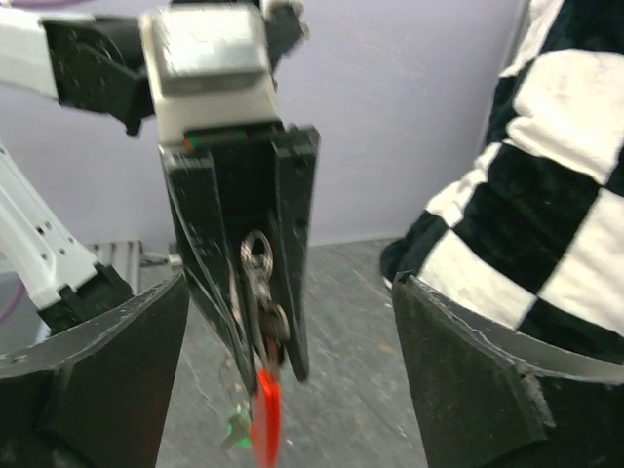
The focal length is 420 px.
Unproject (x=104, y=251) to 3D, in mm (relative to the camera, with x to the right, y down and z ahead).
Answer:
(-371, 31, 737)

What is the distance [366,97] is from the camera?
776 mm

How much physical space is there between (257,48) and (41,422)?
145 millimetres

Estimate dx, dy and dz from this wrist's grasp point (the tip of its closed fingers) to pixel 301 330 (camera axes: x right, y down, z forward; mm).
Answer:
(3, 32, 65)

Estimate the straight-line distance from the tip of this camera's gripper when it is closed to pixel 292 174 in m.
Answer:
0.068

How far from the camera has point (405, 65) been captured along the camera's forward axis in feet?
2.519

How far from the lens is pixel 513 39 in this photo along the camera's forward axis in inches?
31.77

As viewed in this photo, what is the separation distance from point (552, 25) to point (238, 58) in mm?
562

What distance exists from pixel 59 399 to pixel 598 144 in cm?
56.5

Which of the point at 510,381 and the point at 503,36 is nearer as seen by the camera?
the point at 510,381

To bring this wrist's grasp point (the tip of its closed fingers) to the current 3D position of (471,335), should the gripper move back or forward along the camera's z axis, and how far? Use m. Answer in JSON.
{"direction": "back", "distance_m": 0.058}

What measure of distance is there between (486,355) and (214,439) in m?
0.451

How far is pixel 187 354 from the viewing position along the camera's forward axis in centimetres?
55.7

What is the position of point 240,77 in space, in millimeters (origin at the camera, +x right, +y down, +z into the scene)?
(-30, -65, 174)

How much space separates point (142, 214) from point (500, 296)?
0.597 m

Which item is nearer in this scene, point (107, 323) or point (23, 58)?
point (107, 323)

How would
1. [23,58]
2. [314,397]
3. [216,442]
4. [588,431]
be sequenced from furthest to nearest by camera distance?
[314,397], [216,442], [23,58], [588,431]

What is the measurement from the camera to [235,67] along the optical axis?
0.164 metres

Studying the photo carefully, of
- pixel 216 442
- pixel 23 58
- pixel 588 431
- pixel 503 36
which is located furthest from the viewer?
pixel 503 36

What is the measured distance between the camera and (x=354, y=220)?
2.998 feet

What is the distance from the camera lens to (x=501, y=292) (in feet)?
1.731

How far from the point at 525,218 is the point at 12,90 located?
2.379ft

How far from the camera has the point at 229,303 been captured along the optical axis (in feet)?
0.664

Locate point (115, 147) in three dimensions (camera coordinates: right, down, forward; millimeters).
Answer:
(-324, -142, 680)

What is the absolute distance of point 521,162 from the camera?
54.5cm

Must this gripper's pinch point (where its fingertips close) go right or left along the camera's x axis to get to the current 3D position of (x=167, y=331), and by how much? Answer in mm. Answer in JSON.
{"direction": "left", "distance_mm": 35}

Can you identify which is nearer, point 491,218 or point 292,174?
point 292,174
